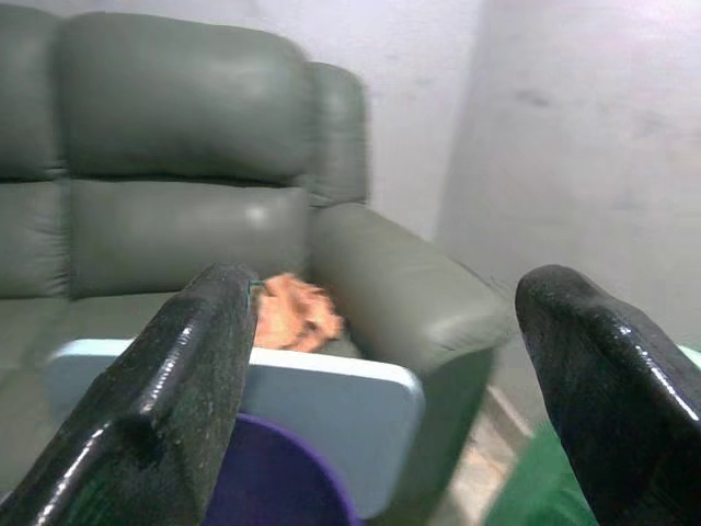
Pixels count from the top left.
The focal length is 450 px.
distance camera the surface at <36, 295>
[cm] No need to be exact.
92 cm.
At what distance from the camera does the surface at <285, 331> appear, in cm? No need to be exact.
85 cm.
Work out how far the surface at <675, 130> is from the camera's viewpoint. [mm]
817 mm.
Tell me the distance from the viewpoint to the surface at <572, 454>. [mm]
78 mm.
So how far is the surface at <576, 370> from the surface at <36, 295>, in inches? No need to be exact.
43 in.
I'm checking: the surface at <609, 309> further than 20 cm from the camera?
No.
